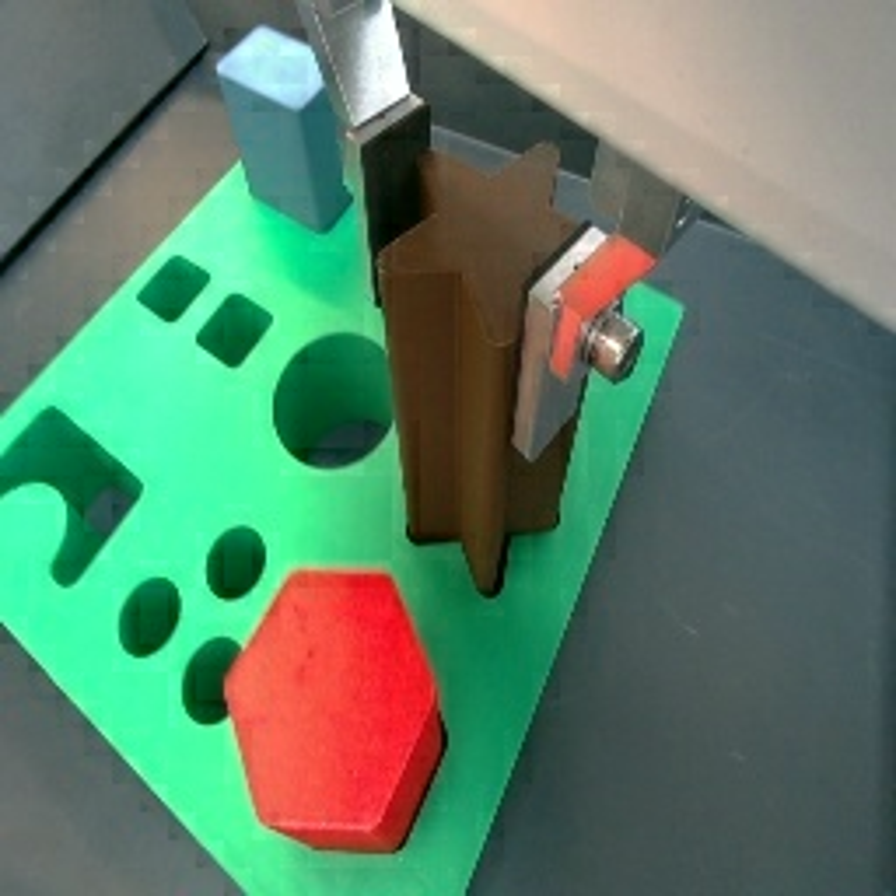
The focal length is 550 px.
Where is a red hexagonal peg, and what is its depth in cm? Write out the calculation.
Location: (334, 705)
Edge pixels: (229, 712), (439, 712)
Size in pixels = 439 − 229 = 210 px
Physical size ≈ 4.9 cm
Distance from the camera = focal length × physical size ÷ size in pixels = 550 × 4.9 ÷ 210 = 12.8 cm
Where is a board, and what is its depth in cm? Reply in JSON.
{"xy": [106, 456], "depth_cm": 23.0}
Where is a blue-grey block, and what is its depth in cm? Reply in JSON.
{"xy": [292, 127], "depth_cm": 23.5}
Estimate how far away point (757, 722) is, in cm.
21.9
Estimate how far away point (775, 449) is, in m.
0.271
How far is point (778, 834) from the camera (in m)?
0.203
